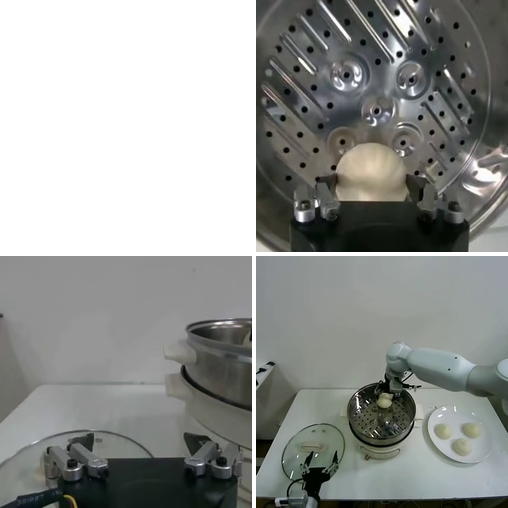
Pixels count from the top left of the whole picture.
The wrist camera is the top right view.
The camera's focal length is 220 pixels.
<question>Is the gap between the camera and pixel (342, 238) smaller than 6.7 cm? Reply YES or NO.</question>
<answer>NO</answer>
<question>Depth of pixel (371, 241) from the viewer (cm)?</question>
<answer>12.4 cm</answer>
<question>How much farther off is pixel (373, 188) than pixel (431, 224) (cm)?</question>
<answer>8.1 cm</answer>
